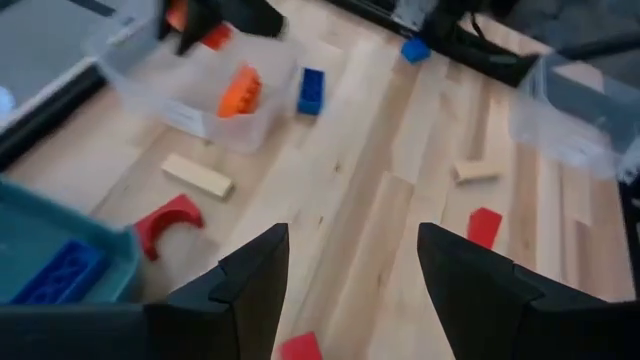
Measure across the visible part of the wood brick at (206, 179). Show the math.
Actual size: about 7.9 cm
Endpoints: (166, 159), (230, 192)
Apparent size = sqrt((230 - 166)^2 + (192 - 159)^2) = 72 px
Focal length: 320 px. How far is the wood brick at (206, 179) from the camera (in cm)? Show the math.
Depth = focal length * actual size / apparent size = 320 * 7.9 / 72 = 35.1 cm
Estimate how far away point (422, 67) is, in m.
0.561
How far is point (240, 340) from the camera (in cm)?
6.3
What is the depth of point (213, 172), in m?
0.359
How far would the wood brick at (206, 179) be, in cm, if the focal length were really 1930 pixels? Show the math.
Depth = focal length * actual size / apparent size = 1930 * 7.9 / 72 = 211.8 cm
